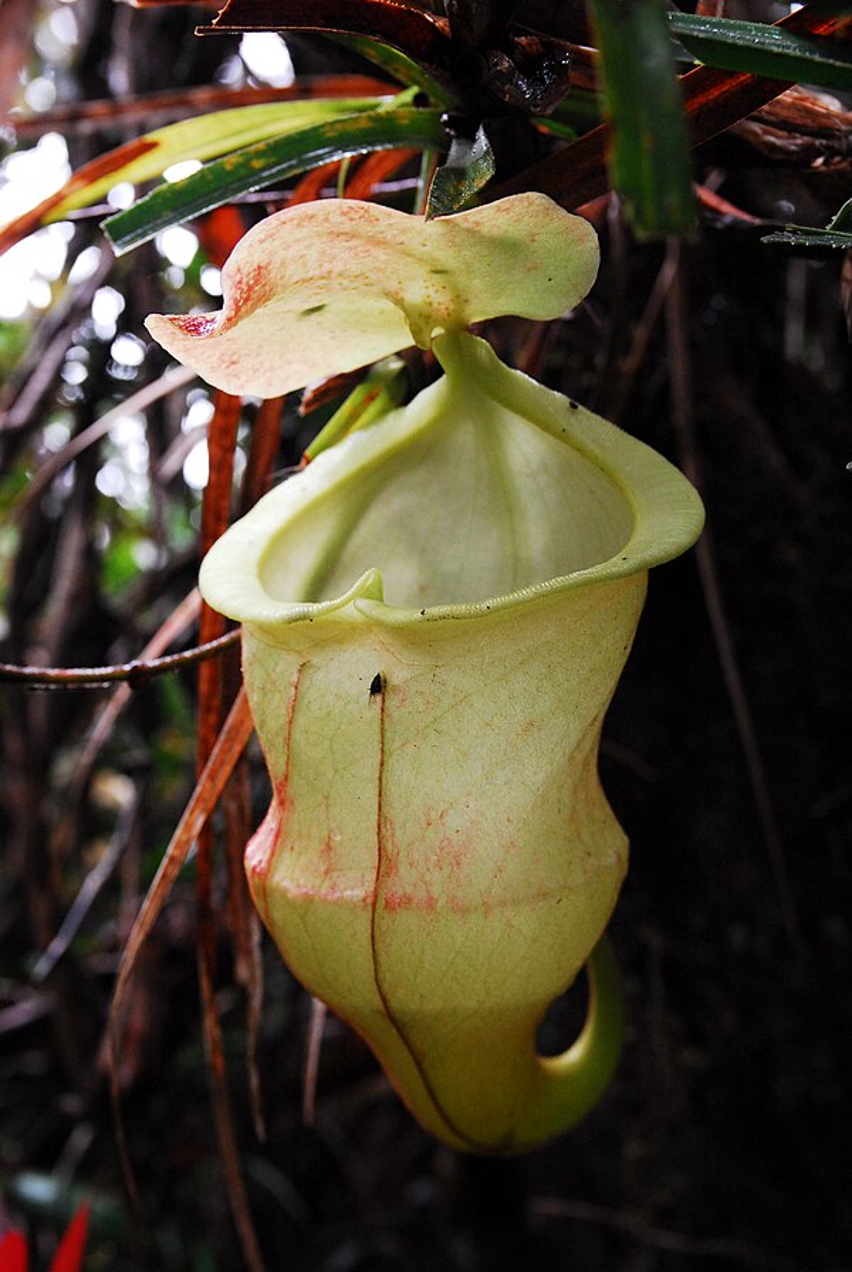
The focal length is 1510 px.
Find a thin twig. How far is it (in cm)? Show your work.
Position in the image: (88, 890)
Edge pixels: (37, 984), (138, 795)
Size in the image = √((138 - 37)² + (984 - 795)²) = 214 px
Actual size ≈ 6.6 cm
Depth = focal length · actual size / size in the image = 1510 · 6.6 / 214 = 46.6 cm
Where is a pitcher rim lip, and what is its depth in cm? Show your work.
Position in the image: (362, 599)
Edge pixels: (205, 595), (699, 497)
Size in the image = √((699 - 205)² + (595 - 497)²) = 504 px
Actual size ≈ 8.9 cm
Depth = focal length · actual size / size in the image = 1510 · 8.9 / 504 = 26.7 cm
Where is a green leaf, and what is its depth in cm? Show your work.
Position in the image: (274, 166)
Edge pixels: (104, 226), (439, 112)
Size in the image = √((439 - 104)² + (226 - 112)²) = 354 px
Actual size ≈ 6.6 cm
Depth = focal length · actual size / size in the image = 1510 · 6.6 / 354 = 28.2 cm
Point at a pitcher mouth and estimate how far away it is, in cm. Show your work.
Position in the image: (457, 516)
Edge pixels: (202, 567), (675, 469)
Size in the image = √((675 - 202)² + (567 - 469)²) = 483 px
Actual size ≈ 9.2 cm
Depth = focal length · actual size / size in the image = 1510 · 9.2 / 483 = 28.8 cm
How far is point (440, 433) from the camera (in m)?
0.291
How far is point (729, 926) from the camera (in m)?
0.455
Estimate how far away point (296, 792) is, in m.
0.268
